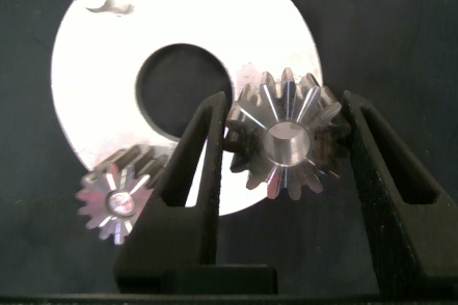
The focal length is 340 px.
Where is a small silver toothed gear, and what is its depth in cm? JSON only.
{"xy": [118, 184], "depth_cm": 15.2}
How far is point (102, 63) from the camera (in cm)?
16.7
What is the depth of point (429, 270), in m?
0.062
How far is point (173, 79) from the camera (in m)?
0.173
